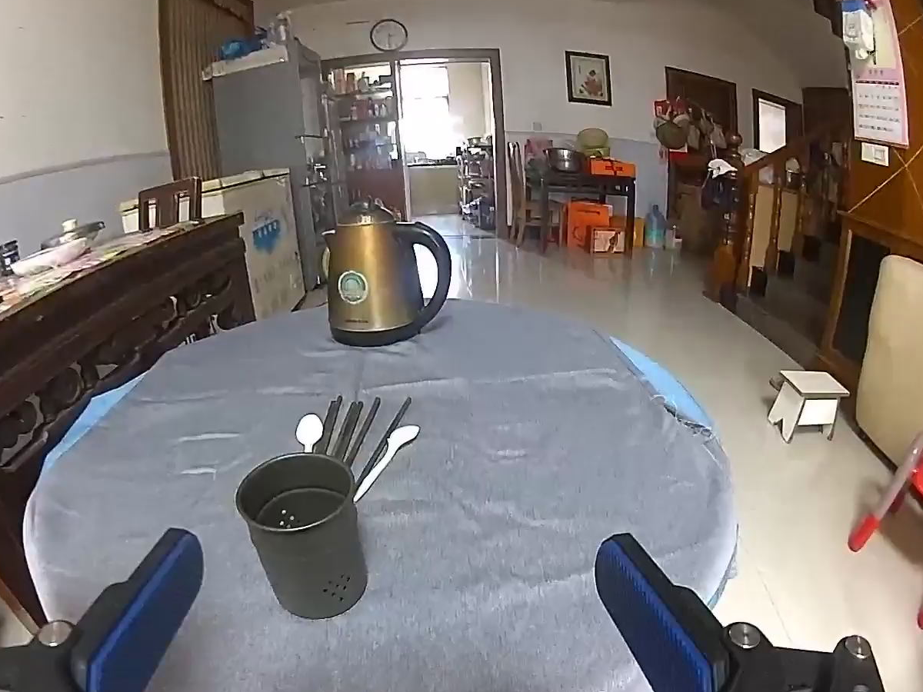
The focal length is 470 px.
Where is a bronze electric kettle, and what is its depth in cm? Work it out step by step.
Position in the image: (376, 306)
Endpoints: (385, 208), (392, 342)
Apparent span = √((392 - 385)² + (342 - 208)²) = 134 px
Real span ≈ 21.4 cm
Distance = focal length × real span / apparent span = 470 × 21.4 / 134 = 75.1 cm
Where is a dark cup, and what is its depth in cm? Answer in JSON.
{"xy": [294, 504], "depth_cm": 34.2}
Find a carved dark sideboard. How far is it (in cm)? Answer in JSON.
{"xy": [25, 368], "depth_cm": 49.1}
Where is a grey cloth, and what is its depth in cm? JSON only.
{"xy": [478, 653], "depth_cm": 28.4}
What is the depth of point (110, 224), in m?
1.845
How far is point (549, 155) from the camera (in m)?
3.588
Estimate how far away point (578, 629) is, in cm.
29.0
